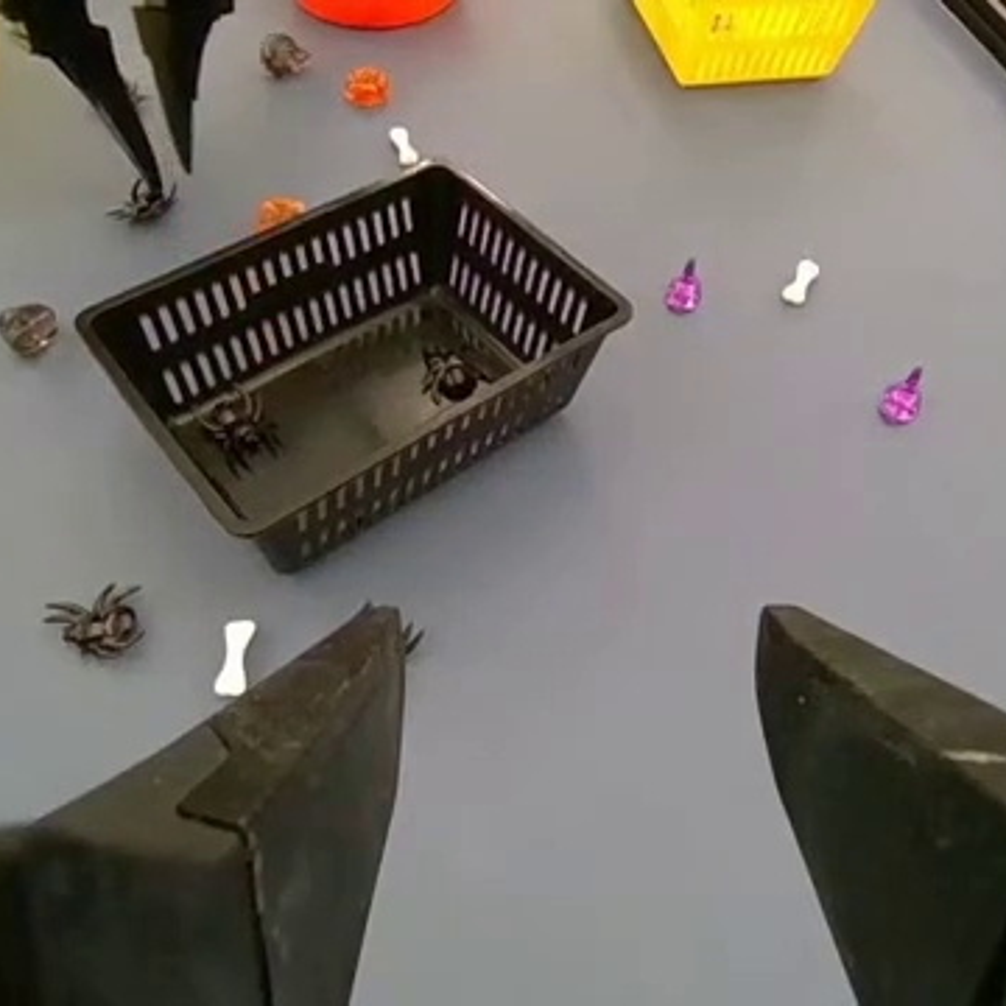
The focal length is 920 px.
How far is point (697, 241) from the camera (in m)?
0.419
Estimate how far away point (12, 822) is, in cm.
25.6
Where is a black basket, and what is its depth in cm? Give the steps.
Position in the image: (356, 353)
Endpoints: (293, 219), (449, 474)
Size in pixels = sqrt((449 - 293)^2 + (474 - 219)^2) = 299 px
Actual size ≈ 10.9 cm
Depth = focal length * actual size / size in pixels = 920 * 10.9 / 299 = 33.5 cm
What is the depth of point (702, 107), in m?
0.484
